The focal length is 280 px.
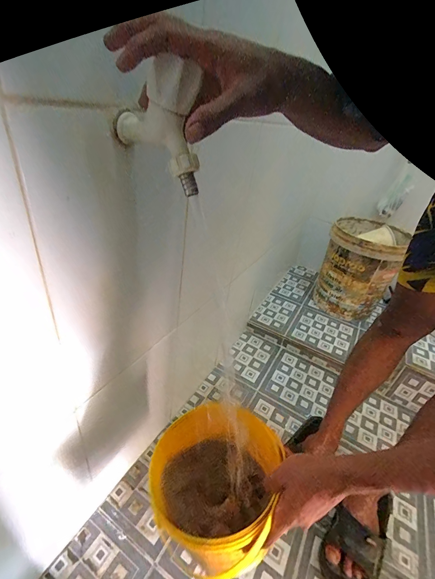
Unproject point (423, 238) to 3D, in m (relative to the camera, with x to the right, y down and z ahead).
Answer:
(0.412, -0.102, 0.555)

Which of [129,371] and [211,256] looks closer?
[129,371]

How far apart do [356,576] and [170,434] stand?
0.504 meters

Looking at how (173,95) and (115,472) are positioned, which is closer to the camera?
(173,95)

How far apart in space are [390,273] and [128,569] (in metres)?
1.137

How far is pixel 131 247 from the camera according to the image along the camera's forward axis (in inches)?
16.22

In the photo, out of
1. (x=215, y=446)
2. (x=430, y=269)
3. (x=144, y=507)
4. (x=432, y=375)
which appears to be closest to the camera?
(x=215, y=446)

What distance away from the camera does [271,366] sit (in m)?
1.006

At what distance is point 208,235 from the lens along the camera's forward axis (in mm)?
598

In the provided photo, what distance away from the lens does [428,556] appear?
2.029 feet

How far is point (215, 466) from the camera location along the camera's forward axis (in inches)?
17.70

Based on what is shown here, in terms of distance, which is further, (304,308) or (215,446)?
(304,308)

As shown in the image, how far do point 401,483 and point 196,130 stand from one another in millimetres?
394

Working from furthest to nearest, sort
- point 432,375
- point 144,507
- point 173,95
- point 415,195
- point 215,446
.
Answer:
point 415,195 > point 432,375 > point 144,507 > point 215,446 > point 173,95

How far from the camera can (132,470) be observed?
2.236ft

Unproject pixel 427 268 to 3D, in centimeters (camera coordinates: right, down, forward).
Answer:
(41.4, -4.2, 54.9)

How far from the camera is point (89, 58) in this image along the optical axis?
0.800 ft

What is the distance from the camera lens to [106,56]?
0.897ft

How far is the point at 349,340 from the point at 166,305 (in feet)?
2.744

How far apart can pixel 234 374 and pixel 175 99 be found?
0.858 meters

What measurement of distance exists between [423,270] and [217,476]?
542mm

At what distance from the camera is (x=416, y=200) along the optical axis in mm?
1117

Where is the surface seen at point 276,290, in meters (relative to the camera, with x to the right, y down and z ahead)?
(0.280, 0.005, 1.311)
